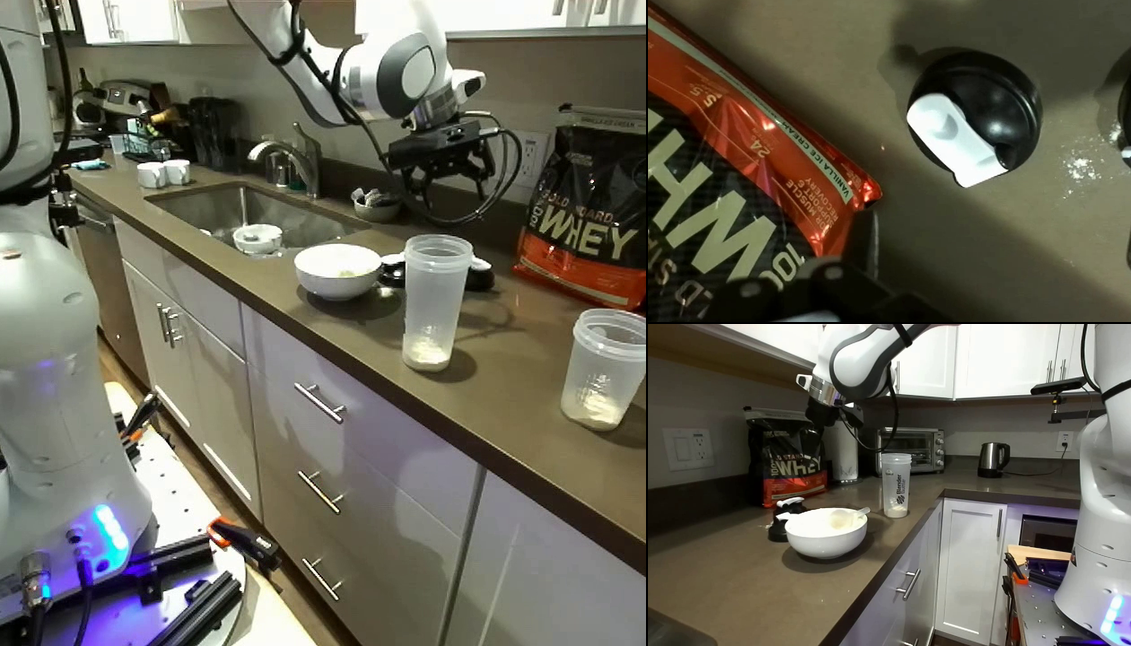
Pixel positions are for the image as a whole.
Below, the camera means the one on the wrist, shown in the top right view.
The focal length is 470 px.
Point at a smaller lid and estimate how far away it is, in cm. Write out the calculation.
Pixel: (998, 87)
Opposite edges: (925, 71), (1027, 160)
Size in pixels = sqrt((1027 - 925)^2 + (160 - 71)^2) = 135 px
Actual size ≈ 9.3 cm
Depth = focal length * actual size / size in pixels = 470 * 9.3 / 135 = 32.4 cm
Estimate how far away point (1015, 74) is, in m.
0.31
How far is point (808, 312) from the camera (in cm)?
11.1
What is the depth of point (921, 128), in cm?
30.7
